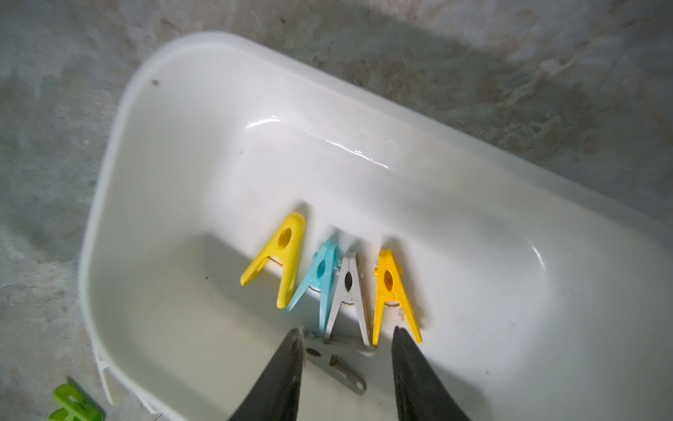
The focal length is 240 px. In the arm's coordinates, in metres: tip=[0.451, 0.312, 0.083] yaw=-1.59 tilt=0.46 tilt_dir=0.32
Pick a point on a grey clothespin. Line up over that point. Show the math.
Grey clothespin: at (349, 294)
Where the gripper would land: (358, 288)
Offset right in the image ≈ -0.007 m
Offset up in the image ≈ -0.005 m
Image right, in the arm's axes = (cos(yaw), sin(yaw)) = (cos(-1.59), sin(-1.59)) = (-0.019, -1.000)
Image up, in the arm's axes = (-sin(yaw), cos(yaw)) = (1.000, -0.019)
Move = offset right · image right + offset up · image up = -0.007 · (-0.019, -1.000) + (-0.005) · (1.000, -0.019) = (-0.005, 0.007) m
Target = tip + move = (0.451, 0.312) + (-0.005, 0.007) = (0.446, 0.319) m
Distance to move = √((-0.005)² + 0.007²) = 0.009 m
Lined up before moving (within 0.02 m)? 0.009 < 0.02, so yes
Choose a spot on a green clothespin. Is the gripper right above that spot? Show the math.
Green clothespin: at (78, 409)
Where the gripper would land: (358, 288)
Offset right in the image ≈ -0.242 m
Offset up in the image ≈ -0.117 m
Image right, in the arm's axes = (cos(yaw), sin(yaw)) = (cos(-1.59), sin(-1.59)) = (-0.019, -1.000)
Image up, in the arm's axes = (-sin(yaw), cos(yaw)) = (1.000, -0.019)
Move = offset right · image right + offset up · image up = -0.242 · (-0.019, -1.000) + (-0.117) · (1.000, -0.019) = (-0.112, 0.244) m
Target = tip + move = (0.451, 0.312) + (-0.112, 0.244) = (0.339, 0.556) m
Distance to move = √((-0.112)² + 0.244²) = 0.268 m
Lined up (within 0.02 m)? 0.268 ≥ 0.02, so no
